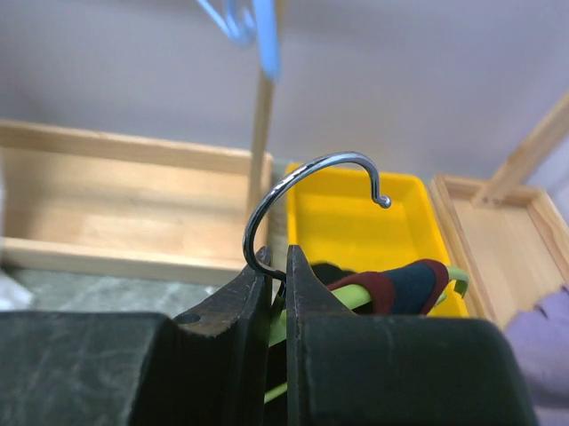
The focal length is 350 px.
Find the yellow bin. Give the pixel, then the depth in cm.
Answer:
[356,222], 61.5 cm

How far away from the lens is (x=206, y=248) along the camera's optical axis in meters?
0.533

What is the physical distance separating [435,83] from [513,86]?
132 mm

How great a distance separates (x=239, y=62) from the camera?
0.544 metres

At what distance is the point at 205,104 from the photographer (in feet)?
1.965

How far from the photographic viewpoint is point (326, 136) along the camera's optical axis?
2.145 feet

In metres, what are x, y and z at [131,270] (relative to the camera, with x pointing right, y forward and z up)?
(-0.218, 0.473, -0.081)

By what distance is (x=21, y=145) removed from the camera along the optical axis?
591 millimetres

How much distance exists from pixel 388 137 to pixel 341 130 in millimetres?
92

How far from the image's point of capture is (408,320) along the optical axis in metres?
0.033

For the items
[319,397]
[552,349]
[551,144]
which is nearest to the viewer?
[319,397]

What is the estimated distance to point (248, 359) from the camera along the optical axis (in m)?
0.063

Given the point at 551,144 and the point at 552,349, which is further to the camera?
the point at 551,144

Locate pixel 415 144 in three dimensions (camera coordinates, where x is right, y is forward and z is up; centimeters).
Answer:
(23.8, 66.8, 12.9)

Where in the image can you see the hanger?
[354, 296]

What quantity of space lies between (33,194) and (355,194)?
1.743 feet

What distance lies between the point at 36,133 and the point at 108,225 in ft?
0.711

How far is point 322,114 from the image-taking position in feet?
2.027

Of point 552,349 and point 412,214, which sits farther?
point 412,214
